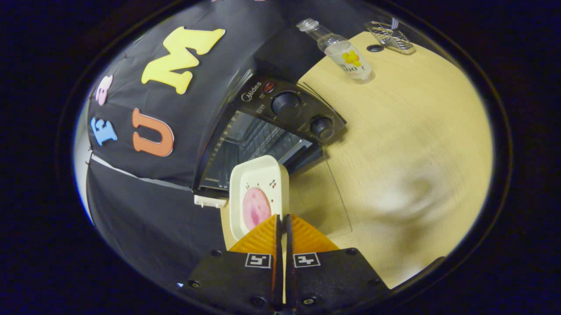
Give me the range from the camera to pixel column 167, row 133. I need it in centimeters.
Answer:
Pixel column 167, row 133 sits 49.0 centimeters from the camera.
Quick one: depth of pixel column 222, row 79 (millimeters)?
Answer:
Pixel column 222, row 79 sits 401 millimeters from the camera.
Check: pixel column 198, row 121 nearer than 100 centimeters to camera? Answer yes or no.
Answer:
Yes
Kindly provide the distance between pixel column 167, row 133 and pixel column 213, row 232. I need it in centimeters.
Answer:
Going straight from pixel column 167, row 133 to pixel column 213, row 232 covers 90.5 centimeters.
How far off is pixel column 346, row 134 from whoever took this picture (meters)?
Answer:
The distance from the camera to pixel column 346, row 134 is 0.241 meters.
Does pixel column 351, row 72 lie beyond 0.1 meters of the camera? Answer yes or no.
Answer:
Yes
